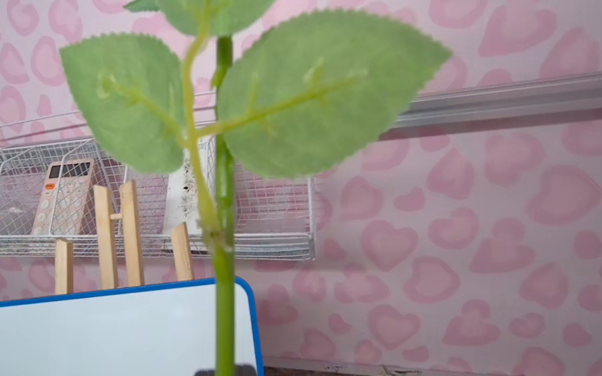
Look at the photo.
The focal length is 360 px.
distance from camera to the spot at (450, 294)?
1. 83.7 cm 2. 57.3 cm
2.
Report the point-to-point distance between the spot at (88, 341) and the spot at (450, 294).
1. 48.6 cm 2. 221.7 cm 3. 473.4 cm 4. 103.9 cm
1.
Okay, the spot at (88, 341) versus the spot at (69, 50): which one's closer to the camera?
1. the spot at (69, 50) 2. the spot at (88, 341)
1.
